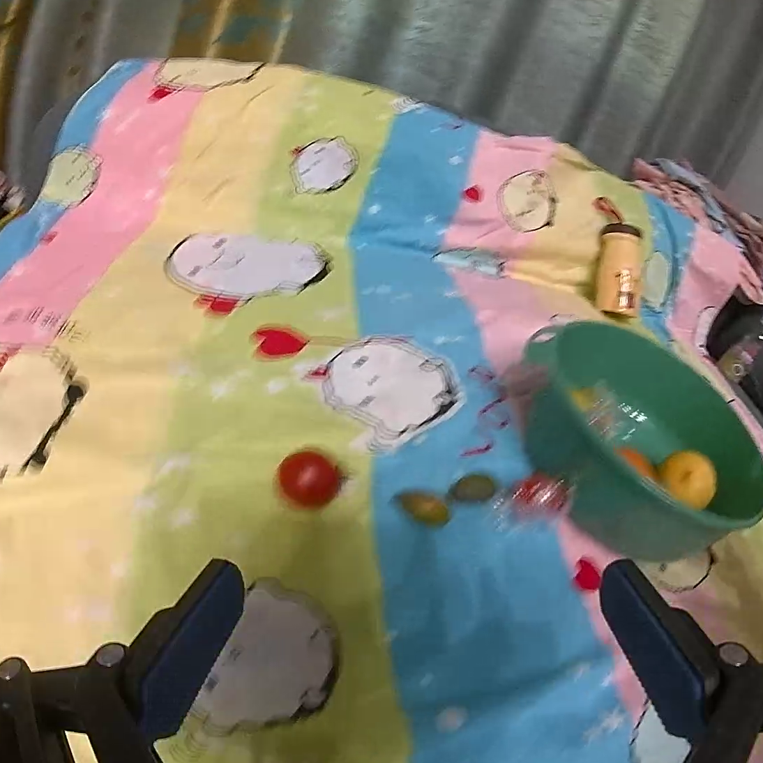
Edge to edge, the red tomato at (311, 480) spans 0.033 meters.
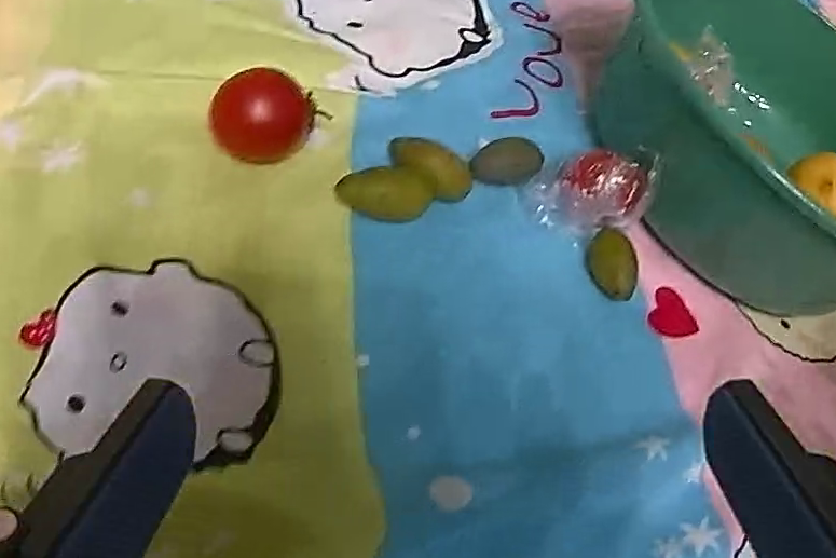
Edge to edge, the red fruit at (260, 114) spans 0.033 meters.
